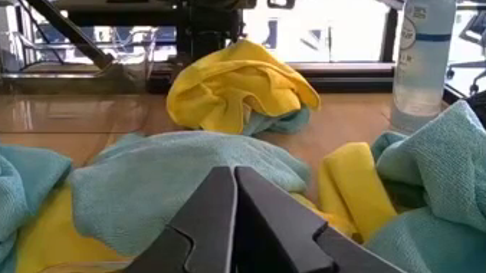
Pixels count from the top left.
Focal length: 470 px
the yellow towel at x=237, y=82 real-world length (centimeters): 16.9
